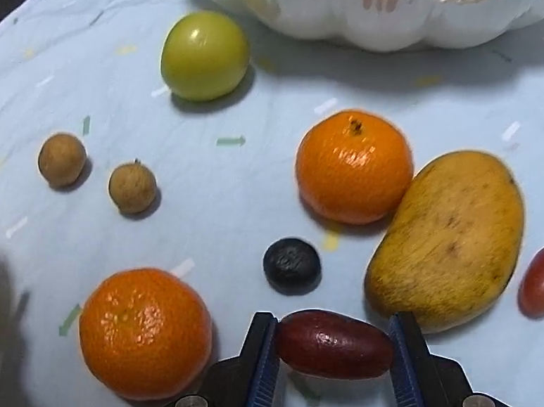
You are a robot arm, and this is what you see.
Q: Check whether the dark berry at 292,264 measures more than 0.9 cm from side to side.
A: yes
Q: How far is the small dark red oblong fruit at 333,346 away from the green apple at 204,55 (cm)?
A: 15.3 cm
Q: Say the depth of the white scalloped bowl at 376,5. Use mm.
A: 179 mm
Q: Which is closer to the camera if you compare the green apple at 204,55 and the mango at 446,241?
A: the mango
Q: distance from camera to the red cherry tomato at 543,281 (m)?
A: 0.150 m
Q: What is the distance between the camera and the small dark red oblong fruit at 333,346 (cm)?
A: 10.6 cm
